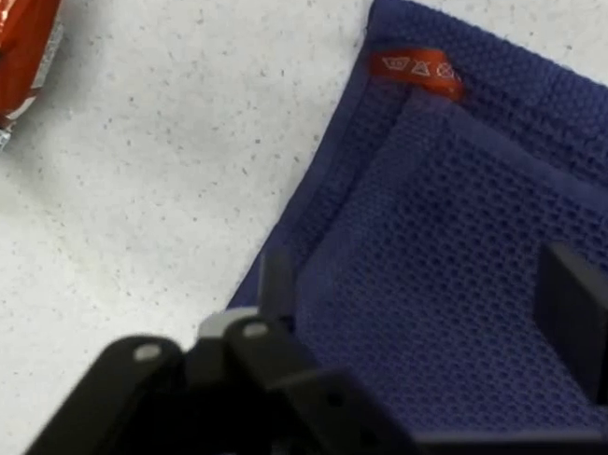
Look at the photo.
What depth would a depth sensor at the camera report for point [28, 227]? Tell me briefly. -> Point [28, 227] is at a depth of 358 mm.
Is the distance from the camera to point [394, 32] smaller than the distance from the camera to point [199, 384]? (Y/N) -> N
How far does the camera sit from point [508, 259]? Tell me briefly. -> The z-distance from the camera to point [508, 259] is 259 mm.
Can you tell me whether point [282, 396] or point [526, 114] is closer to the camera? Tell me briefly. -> Of point [282, 396] and point [526, 114], the camera is closer to point [282, 396].
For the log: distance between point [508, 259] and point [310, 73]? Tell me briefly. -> Point [508, 259] and point [310, 73] are 103 mm apart.
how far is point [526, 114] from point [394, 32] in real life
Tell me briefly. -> The direct distance between point [394, 32] and point [526, 114] works out to 53 mm.
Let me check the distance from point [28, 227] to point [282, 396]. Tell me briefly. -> The actual distance between point [28, 227] and point [282, 396] is close to 299 mm.
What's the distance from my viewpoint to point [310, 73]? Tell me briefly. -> Point [310, 73] sits 260 mm from the camera.
